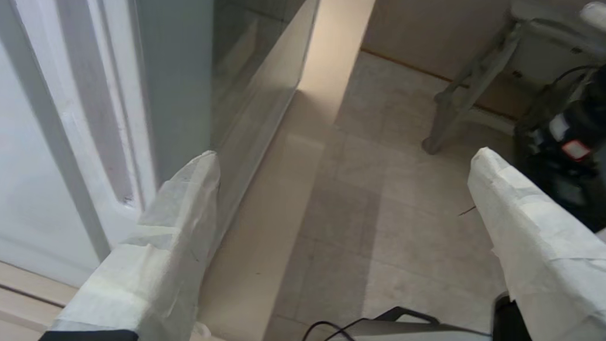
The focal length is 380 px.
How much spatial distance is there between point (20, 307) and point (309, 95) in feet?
1.416

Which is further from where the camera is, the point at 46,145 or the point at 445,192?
the point at 445,192

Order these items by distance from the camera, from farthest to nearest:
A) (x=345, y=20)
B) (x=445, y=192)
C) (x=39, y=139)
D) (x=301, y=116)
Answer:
(x=445, y=192), (x=345, y=20), (x=301, y=116), (x=39, y=139)

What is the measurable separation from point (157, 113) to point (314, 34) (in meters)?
0.609

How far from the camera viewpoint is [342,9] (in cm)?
80.9

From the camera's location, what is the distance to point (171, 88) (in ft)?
0.519

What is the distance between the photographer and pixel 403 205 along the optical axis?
1.635m

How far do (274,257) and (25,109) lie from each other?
278 millimetres

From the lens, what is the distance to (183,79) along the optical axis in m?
0.166

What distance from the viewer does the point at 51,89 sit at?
0.146 m

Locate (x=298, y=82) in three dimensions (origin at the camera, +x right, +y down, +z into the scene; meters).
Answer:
(-0.007, -0.131, 0.574)

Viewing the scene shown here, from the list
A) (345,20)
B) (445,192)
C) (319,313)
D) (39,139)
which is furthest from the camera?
(445,192)

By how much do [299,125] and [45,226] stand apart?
13.91 inches

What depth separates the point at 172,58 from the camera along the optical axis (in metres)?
0.151

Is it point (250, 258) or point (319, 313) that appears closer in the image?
point (250, 258)

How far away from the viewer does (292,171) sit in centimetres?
48.0

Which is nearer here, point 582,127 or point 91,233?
point 91,233

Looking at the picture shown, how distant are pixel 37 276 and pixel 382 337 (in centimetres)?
95.0

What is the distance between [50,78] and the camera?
14.3 cm

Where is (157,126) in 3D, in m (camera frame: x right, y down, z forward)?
(-0.059, -0.018, 0.157)

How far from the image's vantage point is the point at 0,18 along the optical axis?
0.128 meters

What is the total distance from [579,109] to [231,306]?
66.1cm

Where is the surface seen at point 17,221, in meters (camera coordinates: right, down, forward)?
(-0.178, 0.032, 0.241)
